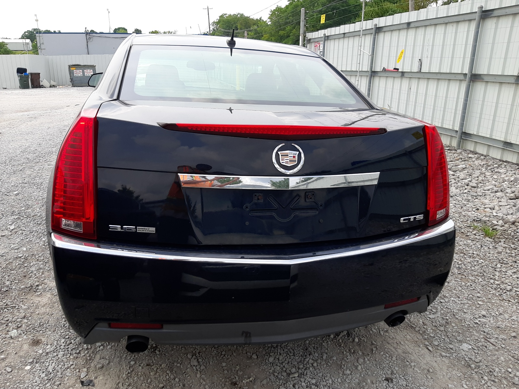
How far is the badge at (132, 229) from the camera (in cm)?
133.5
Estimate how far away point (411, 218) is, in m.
1.584
